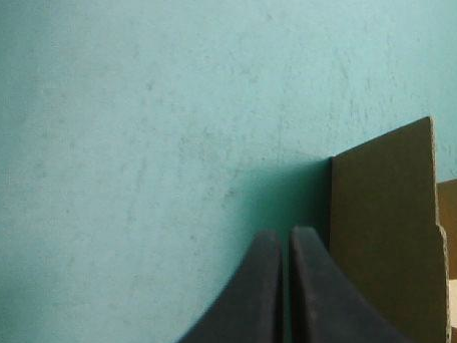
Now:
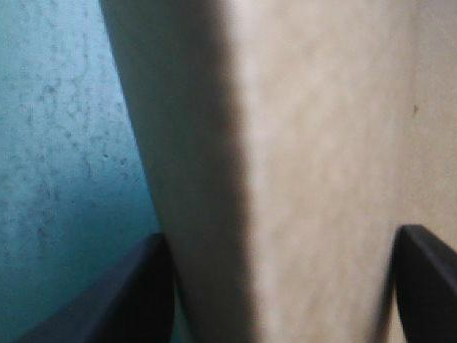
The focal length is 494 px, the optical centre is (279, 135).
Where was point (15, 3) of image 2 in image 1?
[348, 113]
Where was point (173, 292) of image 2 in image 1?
on the gripper
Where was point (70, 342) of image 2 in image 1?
on the gripper
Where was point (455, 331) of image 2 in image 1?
on the gripper
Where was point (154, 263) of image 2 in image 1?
on the gripper
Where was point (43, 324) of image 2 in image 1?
on the gripper
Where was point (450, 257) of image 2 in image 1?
on the gripper
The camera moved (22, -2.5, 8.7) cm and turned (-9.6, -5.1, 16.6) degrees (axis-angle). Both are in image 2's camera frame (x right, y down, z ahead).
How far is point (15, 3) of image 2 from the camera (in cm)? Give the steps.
Same point in image 1: (348, 113)
Lens distortion: small
Corrected for the turn = (348, 113) rotated by (9.6, 5.1, -16.6) degrees = (373, 2)
Disparity in x = 373 - 15 = 358 px
Pixels from centre = 373 - 279 = 94 px
Depth = (focal length × move right - pixels from centre × move ahead) / disparity = (494 × 22 - 94 × 8.7) / 358 = (10868 - 817.8) / 358 = 10050.2 / 358 = 28.1 cm
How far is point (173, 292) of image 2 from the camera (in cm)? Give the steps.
Same point in image 1: it moves with the camera, so can't triangulate
Depth by eye ≈ 11.6 cm
